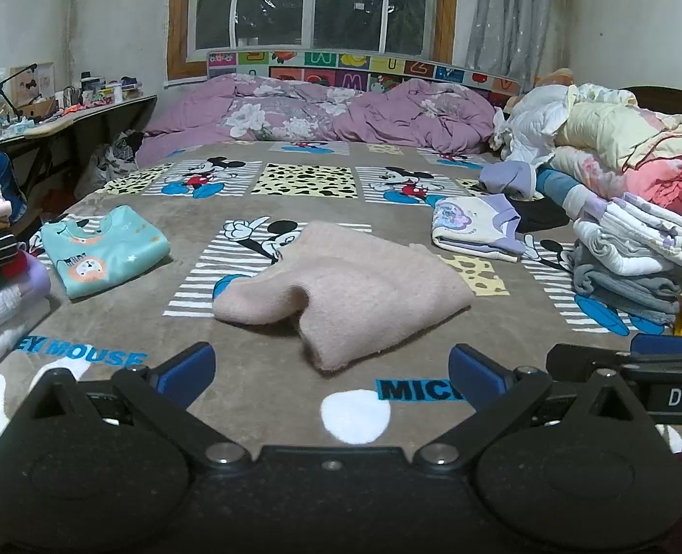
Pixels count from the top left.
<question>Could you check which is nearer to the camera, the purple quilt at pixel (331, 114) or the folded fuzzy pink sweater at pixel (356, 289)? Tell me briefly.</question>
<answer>The folded fuzzy pink sweater is closer.</answer>
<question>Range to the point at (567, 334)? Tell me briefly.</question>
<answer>Close to 0.466 m.</answer>
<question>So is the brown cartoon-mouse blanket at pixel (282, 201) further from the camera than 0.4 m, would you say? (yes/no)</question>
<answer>Yes.</answer>
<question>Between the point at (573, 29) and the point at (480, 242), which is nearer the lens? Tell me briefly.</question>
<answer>the point at (480, 242)</answer>
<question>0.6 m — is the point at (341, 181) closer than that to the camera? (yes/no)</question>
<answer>No.</answer>
